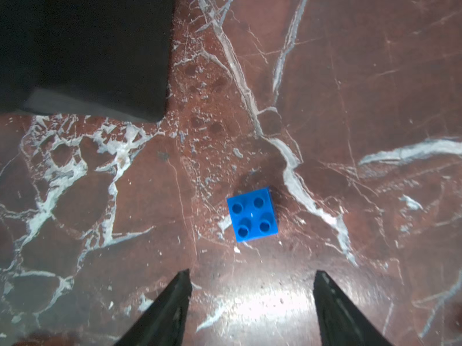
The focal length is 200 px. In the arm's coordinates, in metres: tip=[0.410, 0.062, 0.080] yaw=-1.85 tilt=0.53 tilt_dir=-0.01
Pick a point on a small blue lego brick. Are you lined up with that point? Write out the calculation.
Small blue lego brick: at (250, 207)
Going straight down, the gripper lands at: (264, 239)
Gap right in the image ≈ -0.008 m
Gap up in the image ≈ 0.028 m
Image right, in the arm's axes = (cos(yaw), sin(yaw)) = (cos(-1.85), sin(-1.85)) = (-0.276, -0.961)
Image up, in the arm's axes = (-sin(yaw), cos(yaw)) = (0.961, -0.276)
Move = gap right × image right + gap up × image up = -0.008 × (-0.276, -0.961) + 0.028 × (0.961, -0.276) = (0.029, 0.000) m
Goal = tip + move = (0.410, 0.062) + (0.029, 0.000) = (0.439, 0.062) m
Distance to move = √(0.029² + 0.000²) = 0.029 m
Lined up (within 0.02 m)? 0.029 ≥ 0.02, so no
